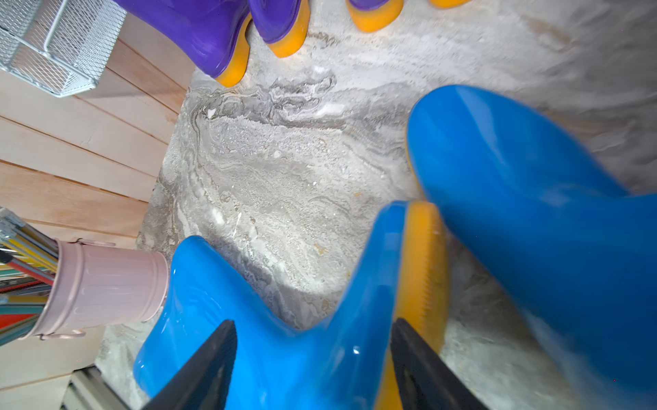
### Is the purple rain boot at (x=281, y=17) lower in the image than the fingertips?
No.

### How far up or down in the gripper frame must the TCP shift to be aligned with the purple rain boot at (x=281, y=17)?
Up: 152 millimetres.

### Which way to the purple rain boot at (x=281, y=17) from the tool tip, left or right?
Left.

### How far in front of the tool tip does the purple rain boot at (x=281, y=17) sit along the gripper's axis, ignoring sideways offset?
~290 millimetres.

